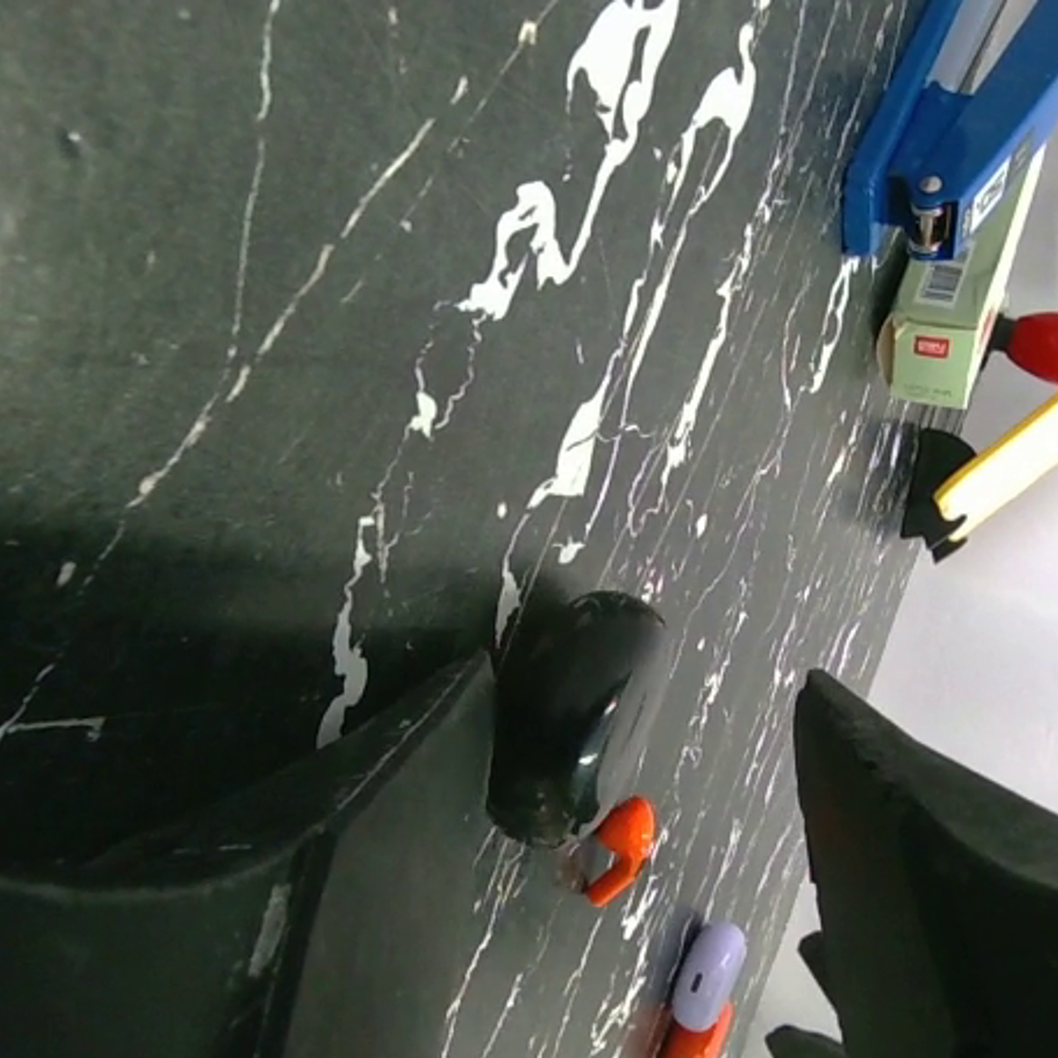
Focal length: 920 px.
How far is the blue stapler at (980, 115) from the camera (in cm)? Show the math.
True size ≈ 4.8 cm
Edge pixels: (904, 54), (1031, 155)
Apparent size = √((1031 − 904)² + (155 − 54)²) = 162 px
Distance from the camera = focal length × true size ÷ apparent size = 920 × 4.8 ÷ 162 = 27.3 cm
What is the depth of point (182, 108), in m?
0.08
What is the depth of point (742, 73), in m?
0.17
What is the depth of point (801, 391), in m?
0.28
